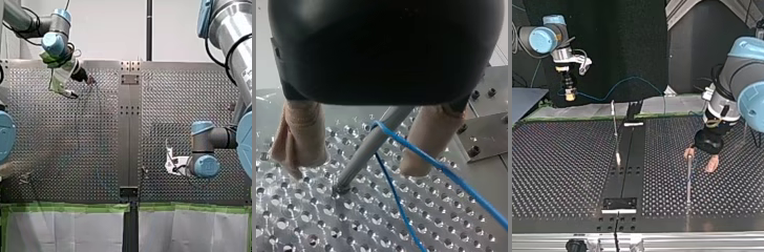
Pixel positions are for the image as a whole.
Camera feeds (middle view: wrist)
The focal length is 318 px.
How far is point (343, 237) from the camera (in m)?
0.267
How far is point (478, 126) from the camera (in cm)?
37.7
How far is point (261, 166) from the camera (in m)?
0.275
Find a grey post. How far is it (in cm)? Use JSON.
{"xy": [371, 146], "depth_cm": 22.2}
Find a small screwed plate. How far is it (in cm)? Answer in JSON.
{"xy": [491, 136], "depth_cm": 37.7}
